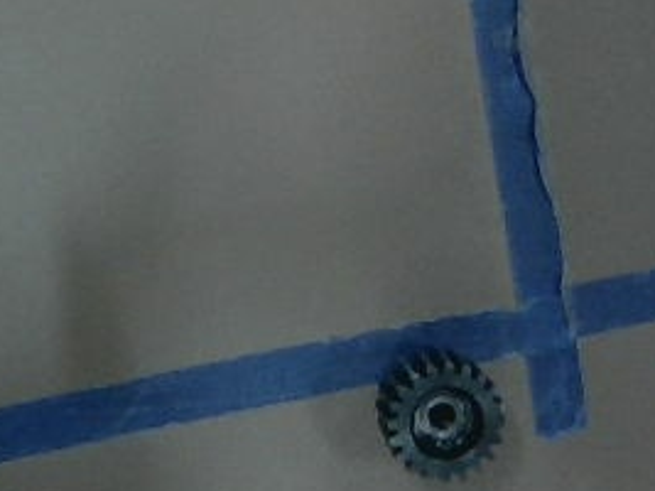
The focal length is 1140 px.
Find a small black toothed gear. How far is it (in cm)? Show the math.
Position in the image: (440, 408)
Endpoints: (403, 359), (475, 467)
Size in the image = sqrt((475 - 403)^2 + (467 - 359)^2) = 130 px
True size ≈ 2.2 cm
Distance = focal length * true size / size in the image = 1140 * 2.2 / 130 = 19.3 cm
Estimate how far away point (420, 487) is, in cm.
21.1
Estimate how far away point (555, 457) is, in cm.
21.3
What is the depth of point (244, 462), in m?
0.208
